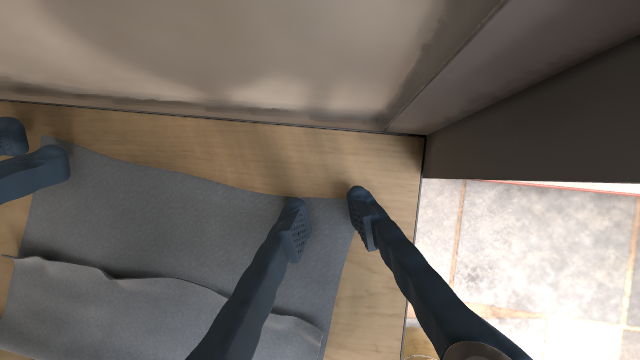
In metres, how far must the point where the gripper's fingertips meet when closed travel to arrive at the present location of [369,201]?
0.036

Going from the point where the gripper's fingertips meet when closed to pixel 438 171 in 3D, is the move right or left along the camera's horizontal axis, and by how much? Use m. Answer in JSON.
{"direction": "right", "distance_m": 0.076}

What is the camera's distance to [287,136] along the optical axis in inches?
7.72

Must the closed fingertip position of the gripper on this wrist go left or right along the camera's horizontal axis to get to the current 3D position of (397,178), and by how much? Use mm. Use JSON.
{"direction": "right", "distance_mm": 57}

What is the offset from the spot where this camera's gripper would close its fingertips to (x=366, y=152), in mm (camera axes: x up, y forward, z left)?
(46, 15, -32)

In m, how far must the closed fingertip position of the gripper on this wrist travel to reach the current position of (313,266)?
0.055

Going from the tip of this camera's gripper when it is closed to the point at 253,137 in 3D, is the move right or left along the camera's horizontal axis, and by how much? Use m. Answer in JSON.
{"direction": "left", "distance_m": 0.064}

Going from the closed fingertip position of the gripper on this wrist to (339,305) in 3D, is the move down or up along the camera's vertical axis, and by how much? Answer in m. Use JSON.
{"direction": "down", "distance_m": 0.082}

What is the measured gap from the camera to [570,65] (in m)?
0.071

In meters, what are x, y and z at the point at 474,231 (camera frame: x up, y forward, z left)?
(-0.260, 1.165, -0.780)

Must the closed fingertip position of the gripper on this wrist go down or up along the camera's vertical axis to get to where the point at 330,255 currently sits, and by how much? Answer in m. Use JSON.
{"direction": "down", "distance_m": 0.039}

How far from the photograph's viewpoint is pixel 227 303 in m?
0.095

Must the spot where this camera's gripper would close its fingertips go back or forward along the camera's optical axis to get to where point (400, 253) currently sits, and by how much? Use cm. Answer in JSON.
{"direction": "back", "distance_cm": 7.4}

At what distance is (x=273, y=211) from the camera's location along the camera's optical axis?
19.7 centimetres

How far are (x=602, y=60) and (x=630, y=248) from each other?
1.788m

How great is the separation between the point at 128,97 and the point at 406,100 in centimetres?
25.6

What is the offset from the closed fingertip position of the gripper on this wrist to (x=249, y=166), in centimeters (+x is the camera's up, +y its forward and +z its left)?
(3.5, 2.4, 6.8)

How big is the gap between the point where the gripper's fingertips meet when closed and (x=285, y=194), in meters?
0.044

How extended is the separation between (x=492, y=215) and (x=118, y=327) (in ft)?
4.632

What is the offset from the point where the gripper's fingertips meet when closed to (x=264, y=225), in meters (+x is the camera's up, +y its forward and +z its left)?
(-0.015, 0.023, 0.054)
